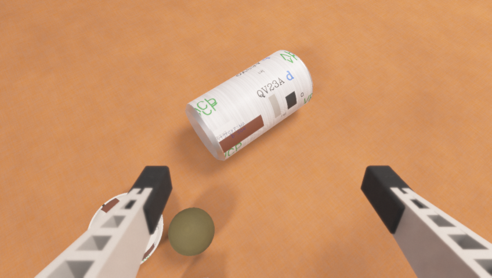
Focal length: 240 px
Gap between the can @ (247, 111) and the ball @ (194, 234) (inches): 1.9 inches
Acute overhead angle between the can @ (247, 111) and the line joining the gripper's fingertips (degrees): 37 deg
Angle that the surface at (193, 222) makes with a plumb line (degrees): 69 deg
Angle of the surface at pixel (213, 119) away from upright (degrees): 74 deg
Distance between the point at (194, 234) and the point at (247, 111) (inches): 4.4 inches
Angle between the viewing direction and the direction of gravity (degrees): 25 deg
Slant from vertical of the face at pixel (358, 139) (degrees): 90 deg
